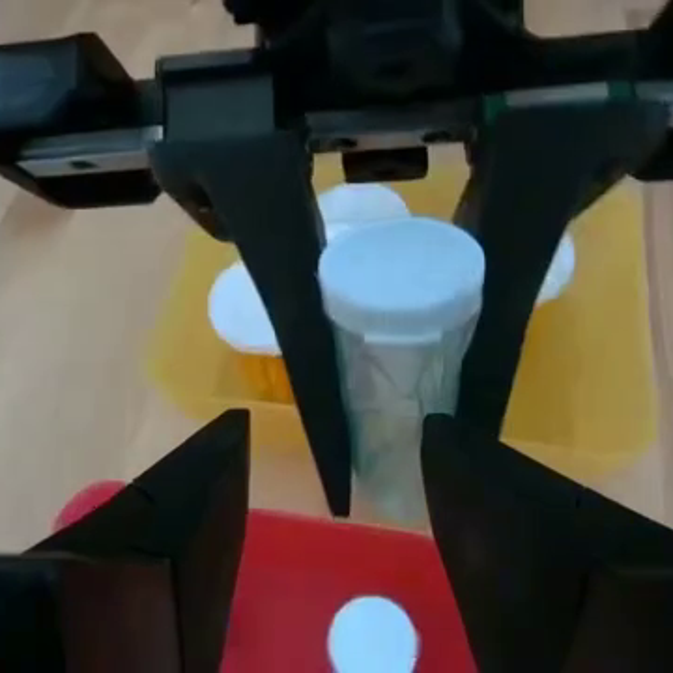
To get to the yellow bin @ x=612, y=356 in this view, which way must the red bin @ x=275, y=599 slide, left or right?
right
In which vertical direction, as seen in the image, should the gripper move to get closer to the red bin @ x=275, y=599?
down
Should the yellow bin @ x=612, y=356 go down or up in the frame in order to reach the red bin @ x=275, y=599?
down
